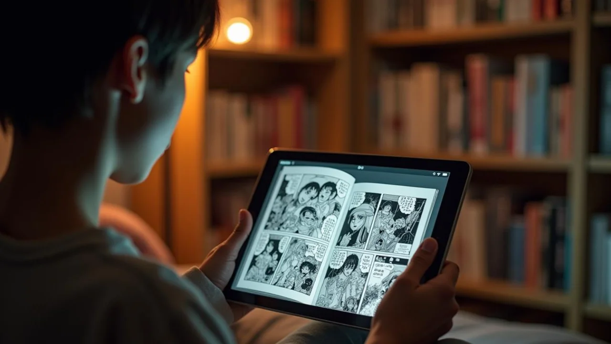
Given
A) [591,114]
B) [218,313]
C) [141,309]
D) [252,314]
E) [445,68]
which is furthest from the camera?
[445,68]

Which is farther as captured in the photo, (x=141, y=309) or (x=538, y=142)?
(x=538, y=142)

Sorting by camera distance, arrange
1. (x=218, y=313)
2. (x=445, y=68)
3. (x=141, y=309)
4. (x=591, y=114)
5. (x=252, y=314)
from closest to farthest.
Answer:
(x=141, y=309)
(x=218, y=313)
(x=252, y=314)
(x=591, y=114)
(x=445, y=68)

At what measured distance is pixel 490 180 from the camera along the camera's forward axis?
247cm

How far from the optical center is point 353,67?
2426 mm

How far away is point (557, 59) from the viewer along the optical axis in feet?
7.27

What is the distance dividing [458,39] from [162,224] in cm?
114

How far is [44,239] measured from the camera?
0.57 metres

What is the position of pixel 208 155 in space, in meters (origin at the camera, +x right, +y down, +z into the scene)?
(-0.31, -0.05, 2.15)

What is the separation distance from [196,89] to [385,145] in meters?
0.73

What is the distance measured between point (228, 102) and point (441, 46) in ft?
2.84

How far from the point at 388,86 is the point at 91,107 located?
73.1 inches

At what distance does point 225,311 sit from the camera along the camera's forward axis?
88 centimetres

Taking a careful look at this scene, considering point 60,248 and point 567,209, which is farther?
point 567,209

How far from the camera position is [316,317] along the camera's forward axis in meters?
0.80

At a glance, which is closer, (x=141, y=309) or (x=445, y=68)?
(x=141, y=309)

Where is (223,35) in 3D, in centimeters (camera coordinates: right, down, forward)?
(-26, -44, 216)

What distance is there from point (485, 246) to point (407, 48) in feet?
2.68

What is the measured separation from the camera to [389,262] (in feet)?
2.55

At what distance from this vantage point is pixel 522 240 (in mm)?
2115

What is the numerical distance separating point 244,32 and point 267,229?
1.35 meters

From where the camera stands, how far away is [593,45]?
6.34 ft

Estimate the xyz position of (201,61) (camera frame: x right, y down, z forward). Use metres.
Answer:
(-0.31, -0.33, 2.04)
